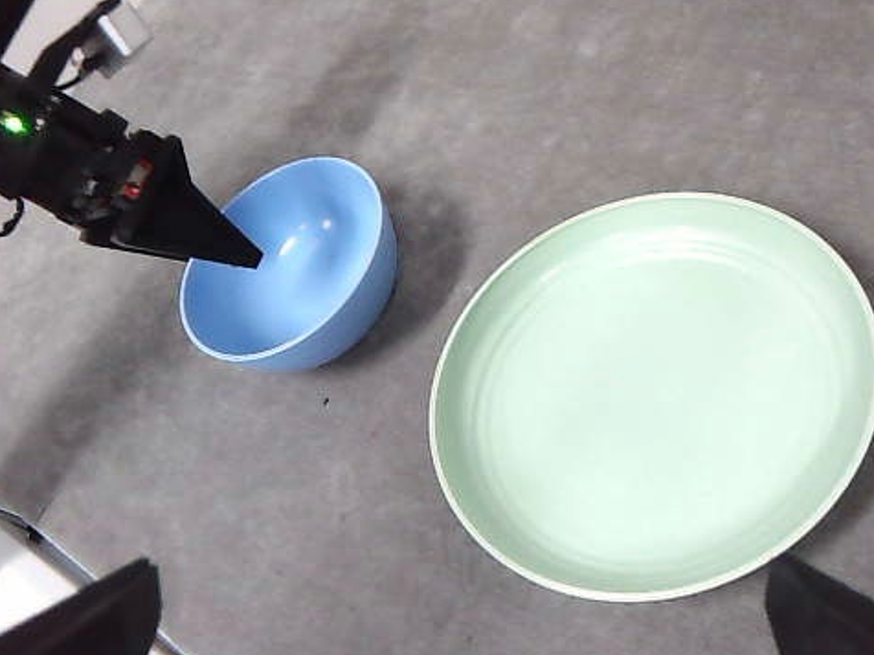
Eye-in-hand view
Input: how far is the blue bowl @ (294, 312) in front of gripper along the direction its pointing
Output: Roughly 385 millimetres.
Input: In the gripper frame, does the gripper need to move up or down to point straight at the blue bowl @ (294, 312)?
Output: Down.
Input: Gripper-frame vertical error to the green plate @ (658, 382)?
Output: 66 millimetres down.
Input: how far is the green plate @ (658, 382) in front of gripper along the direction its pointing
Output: Roughly 255 millimetres.
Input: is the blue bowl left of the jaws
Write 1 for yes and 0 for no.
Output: 1
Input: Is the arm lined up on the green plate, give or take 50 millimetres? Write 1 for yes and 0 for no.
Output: 0
